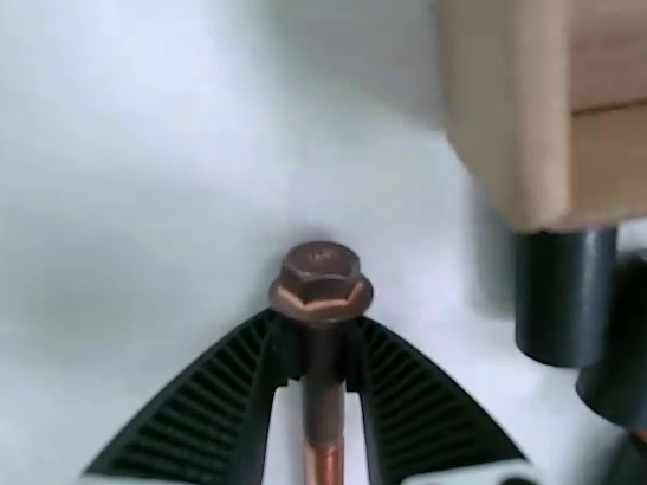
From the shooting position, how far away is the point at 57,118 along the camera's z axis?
4.25 inches

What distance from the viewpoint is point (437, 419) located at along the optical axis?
9.1 centimetres

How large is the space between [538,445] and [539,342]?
0.046 meters

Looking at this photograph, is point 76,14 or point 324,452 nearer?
point 76,14

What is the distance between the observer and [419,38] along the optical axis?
3.89 inches

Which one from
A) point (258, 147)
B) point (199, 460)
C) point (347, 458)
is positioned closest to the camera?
point (199, 460)

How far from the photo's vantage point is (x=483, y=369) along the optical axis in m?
0.125

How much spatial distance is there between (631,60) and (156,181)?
3.71 inches

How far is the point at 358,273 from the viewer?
106 millimetres

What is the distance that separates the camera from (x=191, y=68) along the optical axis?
0.338ft

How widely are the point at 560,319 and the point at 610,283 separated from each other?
0.039 feet

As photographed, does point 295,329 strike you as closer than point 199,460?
No

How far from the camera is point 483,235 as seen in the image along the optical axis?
11.2cm

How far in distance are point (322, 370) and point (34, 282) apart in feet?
0.219

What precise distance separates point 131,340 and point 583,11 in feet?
0.380

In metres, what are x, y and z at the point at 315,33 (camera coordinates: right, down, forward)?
(-0.002, -0.039, 0.100)

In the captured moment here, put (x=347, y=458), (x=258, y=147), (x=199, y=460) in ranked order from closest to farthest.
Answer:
1. (x=199, y=460)
2. (x=258, y=147)
3. (x=347, y=458)

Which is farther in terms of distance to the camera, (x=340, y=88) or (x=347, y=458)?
(x=347, y=458)

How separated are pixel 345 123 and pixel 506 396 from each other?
76mm

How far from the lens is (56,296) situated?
12.3 cm

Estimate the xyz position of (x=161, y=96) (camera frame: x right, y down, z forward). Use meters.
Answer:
(-0.031, -0.028, 0.105)

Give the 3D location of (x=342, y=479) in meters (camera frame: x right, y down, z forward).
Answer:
(0.005, 0.058, 0.131)

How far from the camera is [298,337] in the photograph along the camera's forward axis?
0.374 ft
